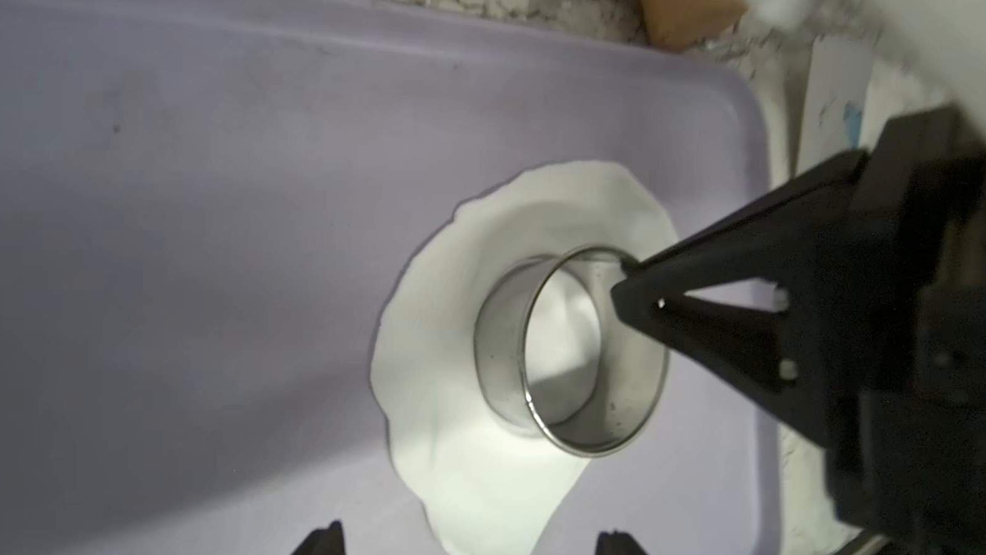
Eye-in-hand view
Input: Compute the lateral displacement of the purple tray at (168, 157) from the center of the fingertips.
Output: Left: 9.0cm
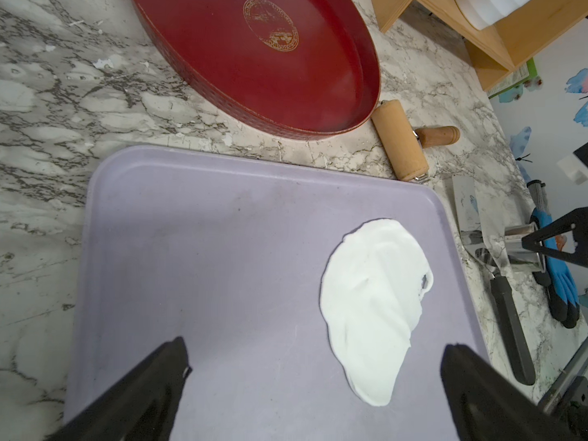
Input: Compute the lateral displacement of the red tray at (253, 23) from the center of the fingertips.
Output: Left: 6.6cm
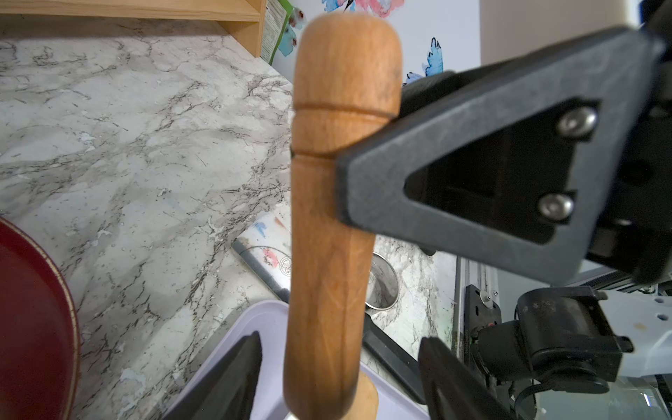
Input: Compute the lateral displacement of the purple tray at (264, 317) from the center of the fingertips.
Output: Left: 7.4cm
